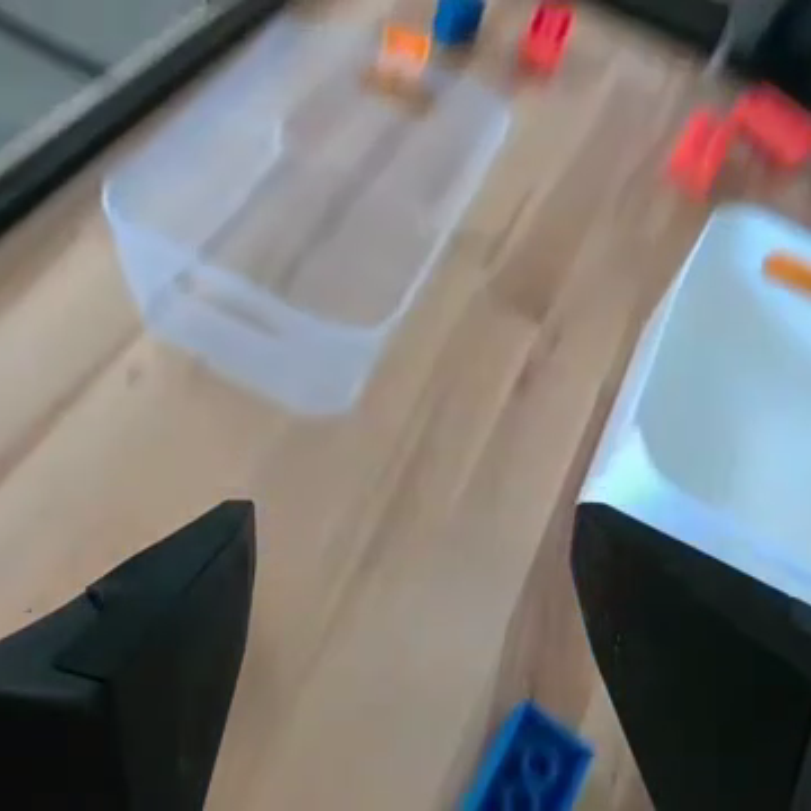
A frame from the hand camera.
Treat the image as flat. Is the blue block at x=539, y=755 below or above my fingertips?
Below
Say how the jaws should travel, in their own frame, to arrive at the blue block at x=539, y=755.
5.9 cm to the right, 16.9 cm down, 12.6 cm forward
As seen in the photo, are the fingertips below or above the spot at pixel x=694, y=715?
Above
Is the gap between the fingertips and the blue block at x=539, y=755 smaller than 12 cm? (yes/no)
No
